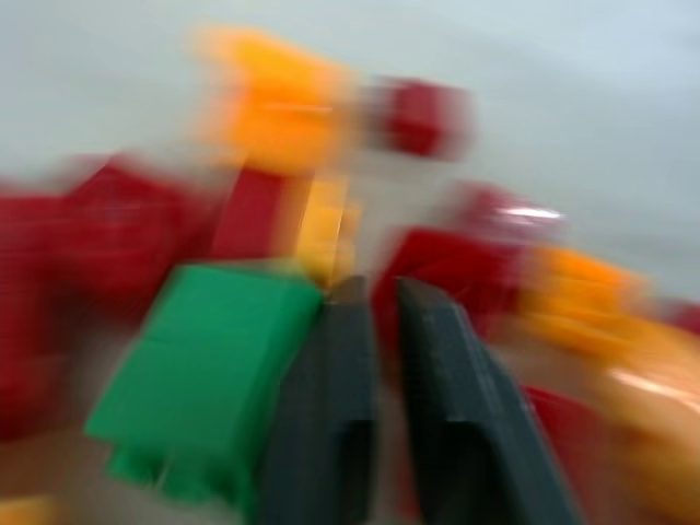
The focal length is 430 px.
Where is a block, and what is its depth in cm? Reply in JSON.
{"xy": [186, 409], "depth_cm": 7.5}
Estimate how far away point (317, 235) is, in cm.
12.4
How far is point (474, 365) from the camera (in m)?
0.067
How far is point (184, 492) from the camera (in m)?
0.079
